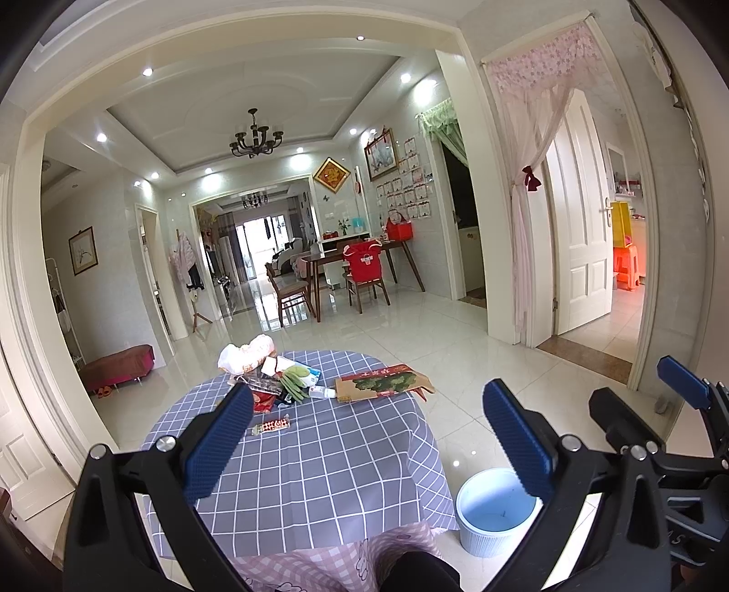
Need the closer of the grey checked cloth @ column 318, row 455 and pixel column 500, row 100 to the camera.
the grey checked cloth @ column 318, row 455
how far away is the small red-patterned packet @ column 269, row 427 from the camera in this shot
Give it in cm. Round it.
46 centimeters
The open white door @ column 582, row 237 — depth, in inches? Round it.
68 inches
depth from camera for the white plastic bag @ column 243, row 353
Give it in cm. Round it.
56 centimeters
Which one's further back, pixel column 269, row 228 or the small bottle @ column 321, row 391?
pixel column 269, row 228
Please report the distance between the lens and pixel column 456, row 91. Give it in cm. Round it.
166 centimeters
